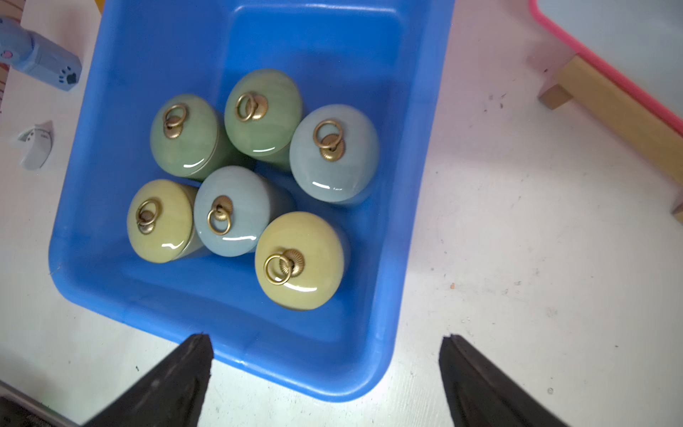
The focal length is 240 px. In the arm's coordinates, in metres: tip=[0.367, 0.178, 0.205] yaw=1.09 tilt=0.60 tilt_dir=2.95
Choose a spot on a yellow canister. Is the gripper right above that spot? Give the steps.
Yellow canister: pixel (162, 236)
Where the gripper would land: (363, 277)
Gap right in the picture ≈ -0.187 m
Gap up in the picture ≈ 0.042 m
Picture right, in the arm's axes = (cos(yaw), sin(yaw)) = (cos(1.09), sin(1.09)) = (0.462, 0.887)
Picture up, in the arm's axes = (-sin(yaw), cos(yaw)) = (-0.887, 0.462)
Move = gap right × picture right + gap up × picture up = -0.187 × (0.462, 0.887) + 0.042 × (-0.887, 0.462) = (-0.124, -0.146) m
Target = tip + move = (0.367, 0.178) + (-0.124, -0.146) = (0.243, 0.032) m
Length of the move = √((-0.124)² + (-0.146)²) = 0.192 m
Lined up (within 0.02 m)? 0.192 ≥ 0.02, so no
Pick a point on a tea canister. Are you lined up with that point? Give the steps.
Tea canister: pixel (238, 202)
Where the gripper would land: (363, 277)
Gap right in the picture ≈ -0.108 m
Gap up in the picture ≈ 0.072 m
Picture right, in the arm's axes = (cos(yaw), sin(yaw)) = (cos(1.09), sin(1.09)) = (0.462, 0.887)
Picture up, in the arm's axes = (-sin(yaw), cos(yaw)) = (-0.887, 0.462)
Move = gap right × picture right + gap up × picture up = -0.108 × (0.462, 0.887) + 0.072 × (-0.887, 0.462) = (-0.114, -0.063) m
Target = tip + move = (0.367, 0.178) + (-0.114, -0.063) = (0.253, 0.115) m
Length of the move = √((-0.114)² + (-0.063)²) = 0.130 m
Lined up (within 0.02 m)? 0.130 ≥ 0.02, so no
